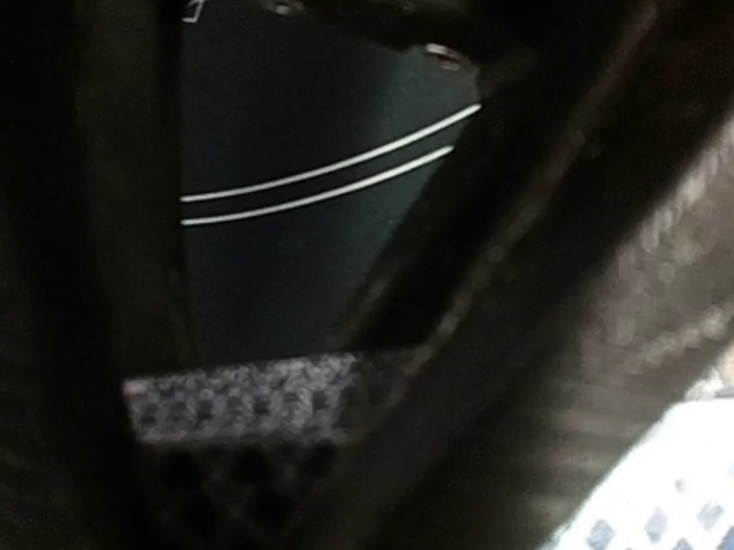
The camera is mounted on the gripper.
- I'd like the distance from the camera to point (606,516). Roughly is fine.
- about 3 cm
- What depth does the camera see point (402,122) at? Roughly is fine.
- about 15 cm
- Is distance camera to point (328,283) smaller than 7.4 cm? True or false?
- false
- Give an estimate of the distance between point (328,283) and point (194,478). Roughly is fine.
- about 12 cm
